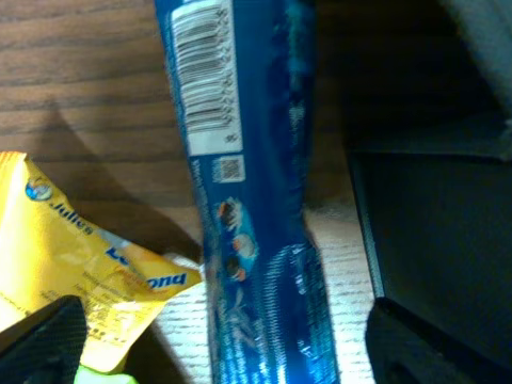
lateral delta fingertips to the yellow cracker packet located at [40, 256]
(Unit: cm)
It's 5cm left.
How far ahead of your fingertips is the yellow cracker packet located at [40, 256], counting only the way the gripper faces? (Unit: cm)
Approx. 1cm.
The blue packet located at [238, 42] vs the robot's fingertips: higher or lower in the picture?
In the picture, the blue packet located at [238, 42] appears higher than the robot's fingertips.
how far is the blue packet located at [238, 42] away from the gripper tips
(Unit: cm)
Something like 7cm.
